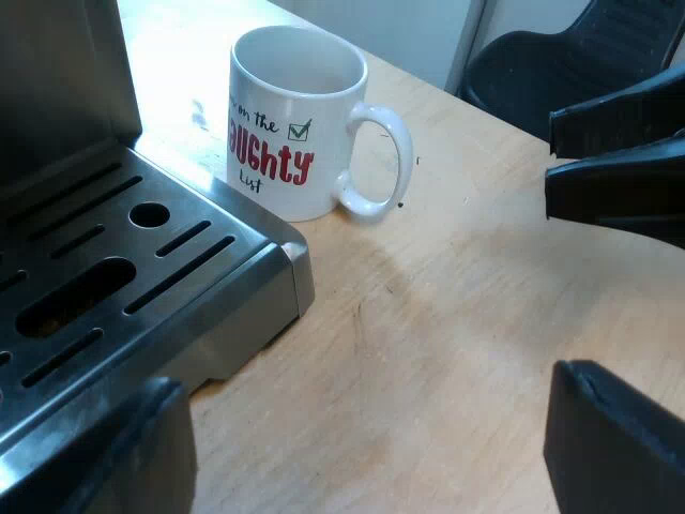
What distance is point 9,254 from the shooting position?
287mm

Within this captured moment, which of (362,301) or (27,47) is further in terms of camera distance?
(362,301)

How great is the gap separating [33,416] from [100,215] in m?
0.11

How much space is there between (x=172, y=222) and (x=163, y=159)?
2.14 inches

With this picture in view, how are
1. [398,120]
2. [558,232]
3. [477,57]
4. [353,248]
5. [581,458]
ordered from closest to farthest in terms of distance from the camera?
[581,458]
[398,120]
[353,248]
[558,232]
[477,57]

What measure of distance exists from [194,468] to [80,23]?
9.97 inches

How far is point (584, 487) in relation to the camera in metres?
0.11

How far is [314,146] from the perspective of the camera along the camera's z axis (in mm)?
376

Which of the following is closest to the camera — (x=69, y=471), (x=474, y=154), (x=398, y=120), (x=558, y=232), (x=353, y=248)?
(x=69, y=471)

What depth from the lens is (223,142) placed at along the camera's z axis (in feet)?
1.53

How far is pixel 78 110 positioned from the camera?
1.066 feet

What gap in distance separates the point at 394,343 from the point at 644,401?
26.9cm

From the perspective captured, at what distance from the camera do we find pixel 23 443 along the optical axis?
230mm

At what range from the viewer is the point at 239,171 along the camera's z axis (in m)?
0.41

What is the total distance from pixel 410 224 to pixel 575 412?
33.9 centimetres

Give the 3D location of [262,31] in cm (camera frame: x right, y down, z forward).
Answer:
(-5.3, -14.5, 39.2)

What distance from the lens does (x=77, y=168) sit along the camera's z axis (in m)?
0.33

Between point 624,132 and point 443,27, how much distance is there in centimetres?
102.7

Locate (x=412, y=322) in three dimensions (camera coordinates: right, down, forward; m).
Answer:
(0.036, 0.029, 0.379)

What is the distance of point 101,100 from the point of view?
1.096 ft

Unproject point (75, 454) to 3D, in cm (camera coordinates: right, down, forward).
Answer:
(-3.7, 2.4, 8.8)

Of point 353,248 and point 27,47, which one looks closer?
point 27,47

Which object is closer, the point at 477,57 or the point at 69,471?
the point at 69,471
